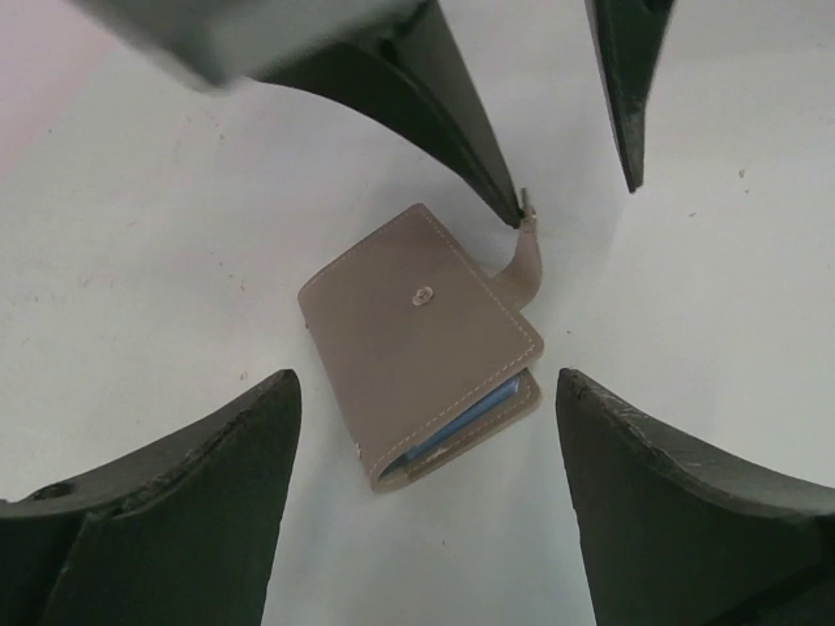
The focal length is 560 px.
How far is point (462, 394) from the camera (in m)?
0.20
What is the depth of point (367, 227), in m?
0.29
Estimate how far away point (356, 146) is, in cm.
32.9
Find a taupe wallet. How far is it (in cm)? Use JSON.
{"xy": [429, 346], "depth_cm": 21.4}
